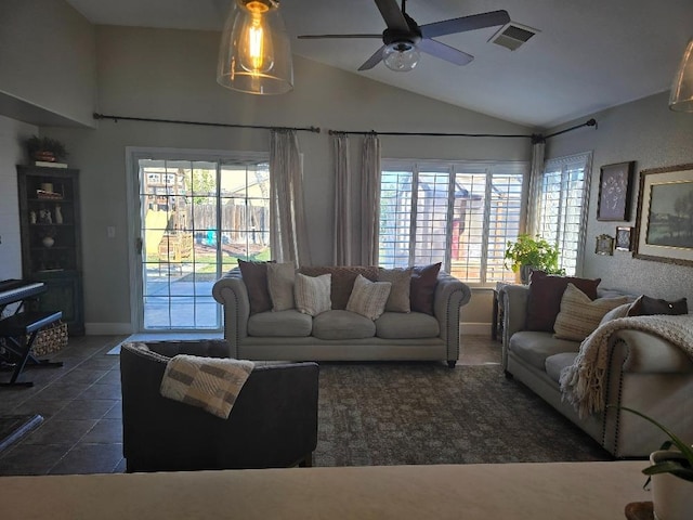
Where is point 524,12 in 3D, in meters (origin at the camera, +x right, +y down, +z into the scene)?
(1.15, -1.60, 2.94)

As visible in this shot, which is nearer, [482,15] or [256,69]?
[256,69]

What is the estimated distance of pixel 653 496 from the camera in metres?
0.70

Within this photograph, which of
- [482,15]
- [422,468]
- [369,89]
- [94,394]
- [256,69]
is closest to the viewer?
[422,468]

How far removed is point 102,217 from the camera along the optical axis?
16.4ft

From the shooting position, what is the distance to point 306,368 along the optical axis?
2.23 m

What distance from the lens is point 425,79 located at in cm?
472

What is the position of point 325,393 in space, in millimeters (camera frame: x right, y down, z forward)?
(-168, 1066, 3621)

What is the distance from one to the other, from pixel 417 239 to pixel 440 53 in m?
2.70

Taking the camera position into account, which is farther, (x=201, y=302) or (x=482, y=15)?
(x=201, y=302)

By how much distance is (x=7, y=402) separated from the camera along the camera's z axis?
3338 millimetres

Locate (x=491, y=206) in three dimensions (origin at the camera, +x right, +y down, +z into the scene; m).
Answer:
(1.73, -0.64, 5.44)

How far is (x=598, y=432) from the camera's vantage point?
278 cm

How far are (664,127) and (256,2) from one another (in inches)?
138

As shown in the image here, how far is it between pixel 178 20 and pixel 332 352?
3669 millimetres

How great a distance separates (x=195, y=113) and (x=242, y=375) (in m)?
3.83

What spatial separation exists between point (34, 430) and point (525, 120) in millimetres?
5342

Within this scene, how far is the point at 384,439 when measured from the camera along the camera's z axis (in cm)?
292

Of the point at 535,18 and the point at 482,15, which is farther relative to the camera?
the point at 535,18

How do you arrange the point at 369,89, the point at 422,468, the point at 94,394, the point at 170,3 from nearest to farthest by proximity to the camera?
1. the point at 422,468
2. the point at 94,394
3. the point at 170,3
4. the point at 369,89

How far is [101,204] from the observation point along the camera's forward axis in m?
4.99

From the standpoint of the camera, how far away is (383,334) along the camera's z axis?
4.24 metres

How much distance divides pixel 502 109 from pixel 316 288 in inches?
112
